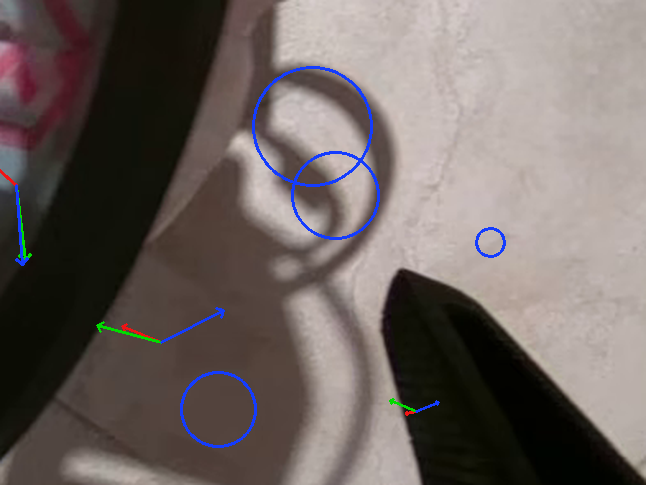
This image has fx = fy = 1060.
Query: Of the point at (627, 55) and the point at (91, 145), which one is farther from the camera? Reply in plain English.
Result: Of the pair the point at (91, 145) and the point at (627, 55), the one farther out is the point at (627, 55).
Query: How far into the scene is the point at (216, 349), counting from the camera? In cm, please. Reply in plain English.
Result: The photo places the point at (216, 349) at a depth of 43.7cm.
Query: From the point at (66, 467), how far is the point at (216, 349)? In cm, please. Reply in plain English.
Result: Measured in 3D, the distance from the point at (66, 467) to the point at (216, 349) is 8.4cm.
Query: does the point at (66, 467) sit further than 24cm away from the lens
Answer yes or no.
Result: yes
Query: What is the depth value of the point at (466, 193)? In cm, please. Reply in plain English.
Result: In this image, the depth of the point at (466, 193) is roughly 42.8cm.
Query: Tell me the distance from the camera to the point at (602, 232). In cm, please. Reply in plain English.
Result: The camera is separated from the point at (602, 232) by 44.2cm.
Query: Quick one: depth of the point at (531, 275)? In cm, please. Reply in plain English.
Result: The range from the camera to the point at (531, 275) is 44.4cm.
